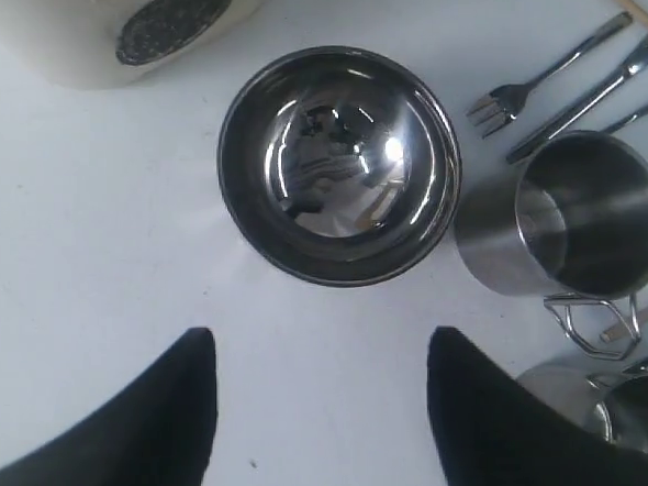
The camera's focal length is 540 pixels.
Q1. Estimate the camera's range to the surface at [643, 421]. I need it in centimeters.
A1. 29.6 centimeters.

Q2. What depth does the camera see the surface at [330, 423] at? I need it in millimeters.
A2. 293 millimeters.

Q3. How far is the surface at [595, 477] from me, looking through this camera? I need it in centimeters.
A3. 6.7 centimeters.

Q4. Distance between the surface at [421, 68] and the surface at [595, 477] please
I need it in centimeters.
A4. 30.8 centimeters.

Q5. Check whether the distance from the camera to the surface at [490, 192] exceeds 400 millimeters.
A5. No.

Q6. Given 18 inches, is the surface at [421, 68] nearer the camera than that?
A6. Yes.

